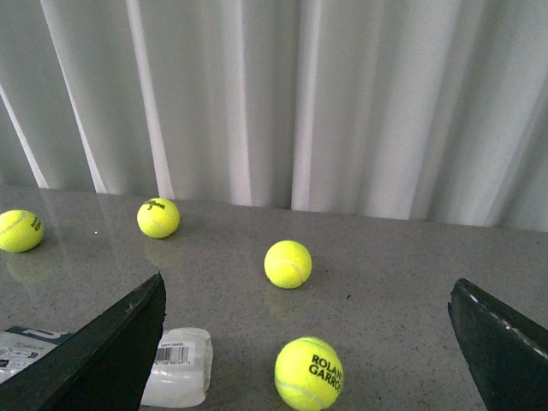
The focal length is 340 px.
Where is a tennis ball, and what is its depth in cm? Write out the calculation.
Pixel: (309, 374)
Endpoints: (275, 373), (342, 373)
Size in pixels = 342 - 275 = 67 px
True size ≈ 6.4 cm
Depth = focal length × true size / size in pixels = 340 × 6.4 / 67 = 32.5 cm
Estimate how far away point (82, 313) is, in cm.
44.6
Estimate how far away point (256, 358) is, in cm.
39.3
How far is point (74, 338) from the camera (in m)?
0.072
